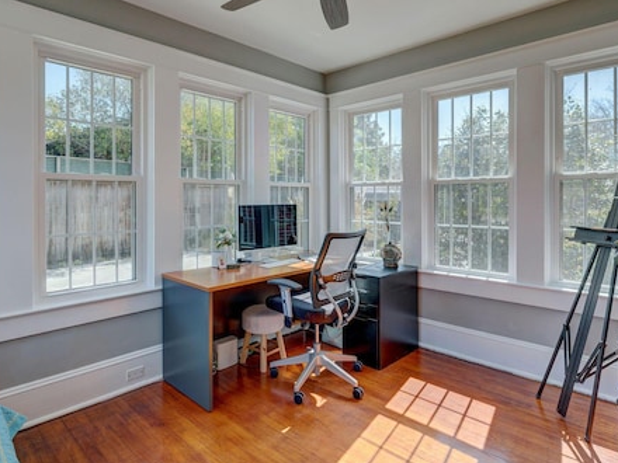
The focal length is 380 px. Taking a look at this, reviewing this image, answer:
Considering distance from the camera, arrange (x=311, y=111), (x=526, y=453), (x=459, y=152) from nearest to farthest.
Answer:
(x=526, y=453) → (x=459, y=152) → (x=311, y=111)

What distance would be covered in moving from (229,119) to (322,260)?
65.9 inches

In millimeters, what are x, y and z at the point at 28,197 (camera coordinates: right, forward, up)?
(-1666, 2184, 209)

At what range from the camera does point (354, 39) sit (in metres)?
3.21

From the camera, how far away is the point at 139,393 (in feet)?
8.70

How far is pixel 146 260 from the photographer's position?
280cm

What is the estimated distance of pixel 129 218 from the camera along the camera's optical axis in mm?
2750

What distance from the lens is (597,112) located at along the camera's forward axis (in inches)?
103

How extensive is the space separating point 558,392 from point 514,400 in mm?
368

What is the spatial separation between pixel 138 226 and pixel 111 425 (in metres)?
1.30

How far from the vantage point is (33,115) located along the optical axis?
7.17ft

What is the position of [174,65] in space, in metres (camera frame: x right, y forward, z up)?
(-1.03, 2.78, 1.28)

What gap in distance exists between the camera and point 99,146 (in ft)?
8.43

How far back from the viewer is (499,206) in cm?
308

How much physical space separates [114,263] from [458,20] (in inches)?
125

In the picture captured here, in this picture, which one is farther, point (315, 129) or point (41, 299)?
point (315, 129)

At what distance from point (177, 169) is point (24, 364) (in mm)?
1561

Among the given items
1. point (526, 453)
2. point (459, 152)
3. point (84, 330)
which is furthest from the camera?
point (459, 152)

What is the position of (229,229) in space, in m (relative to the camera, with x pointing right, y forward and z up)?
(-0.72, 3.37, 0.03)

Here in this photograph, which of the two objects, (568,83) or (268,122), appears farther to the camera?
(268,122)

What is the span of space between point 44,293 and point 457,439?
8.58 feet

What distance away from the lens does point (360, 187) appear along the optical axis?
3.98 meters

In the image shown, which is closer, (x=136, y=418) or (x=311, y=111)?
(x=136, y=418)
